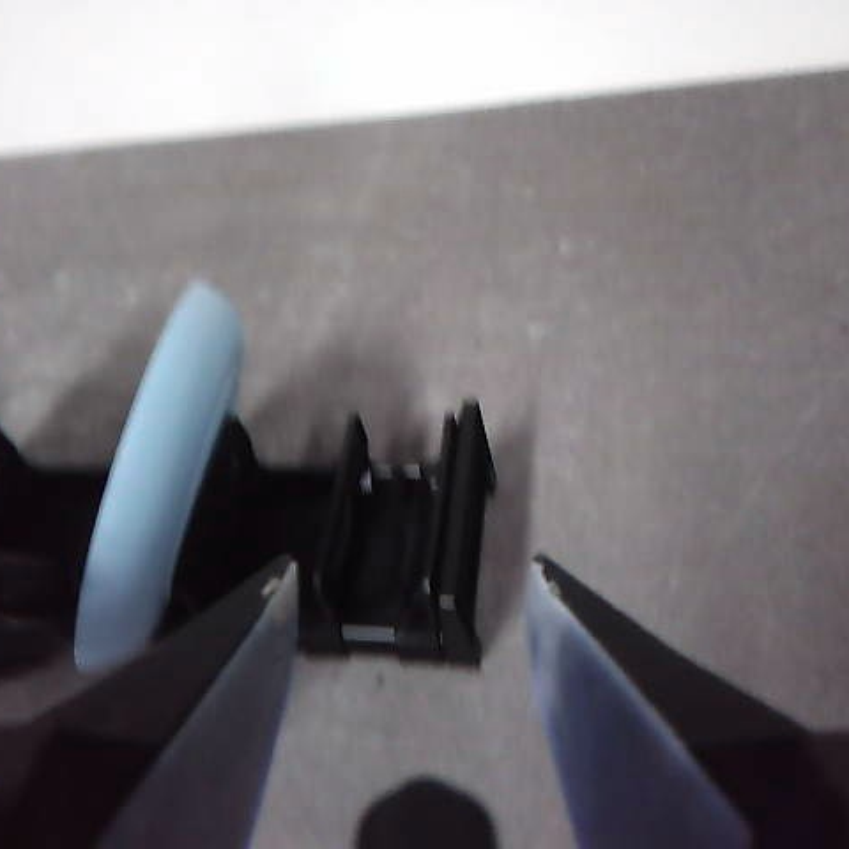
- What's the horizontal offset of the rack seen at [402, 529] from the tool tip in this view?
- 0.6 cm left
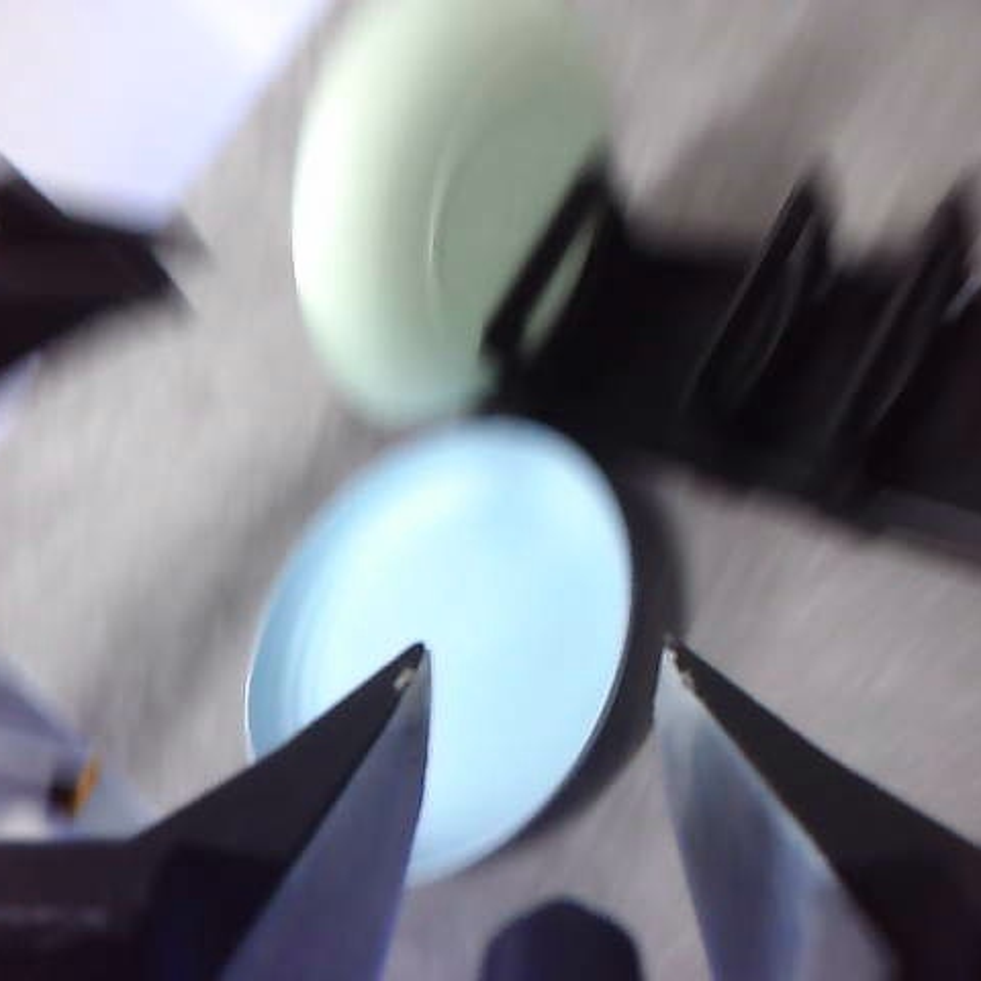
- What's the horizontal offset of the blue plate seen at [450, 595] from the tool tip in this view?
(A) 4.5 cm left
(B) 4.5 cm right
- (A)
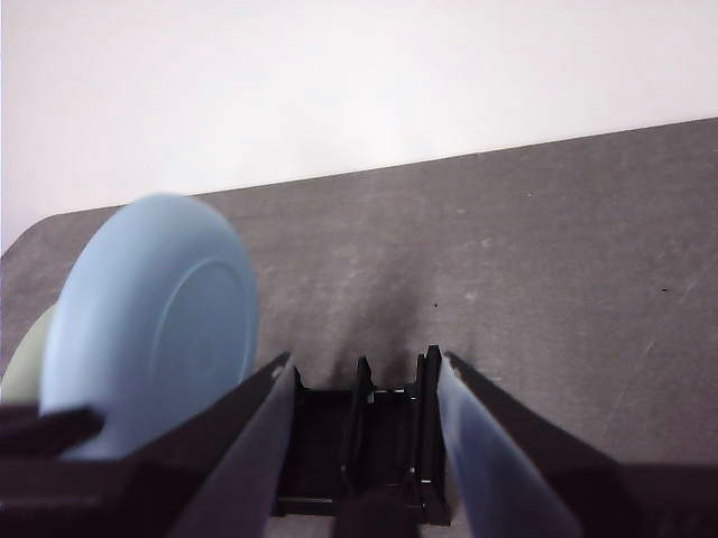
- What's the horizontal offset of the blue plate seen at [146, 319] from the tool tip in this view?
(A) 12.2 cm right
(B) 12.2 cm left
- (B)
